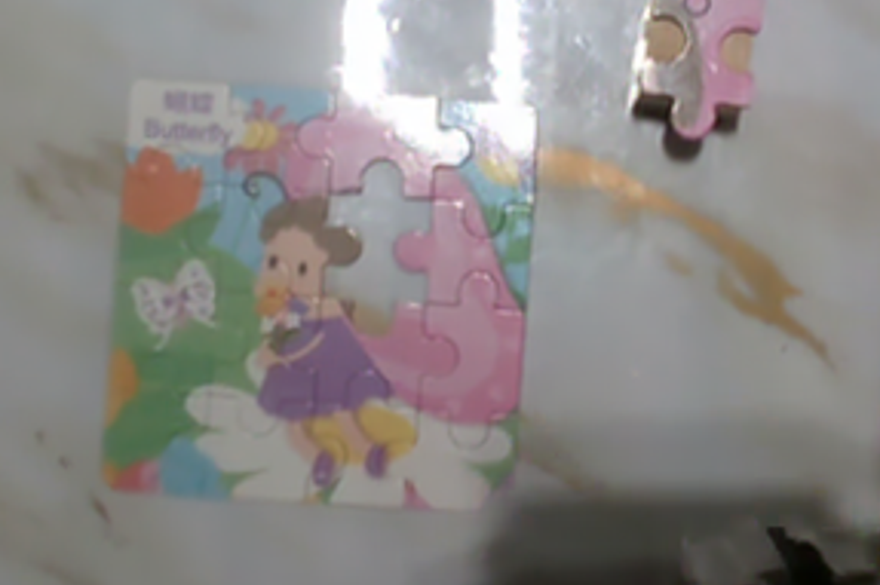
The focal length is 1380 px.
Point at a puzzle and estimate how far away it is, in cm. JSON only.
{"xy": [302, 393], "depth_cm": 40.8}
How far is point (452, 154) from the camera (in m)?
0.409
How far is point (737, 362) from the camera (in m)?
0.410
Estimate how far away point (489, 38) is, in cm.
41.0
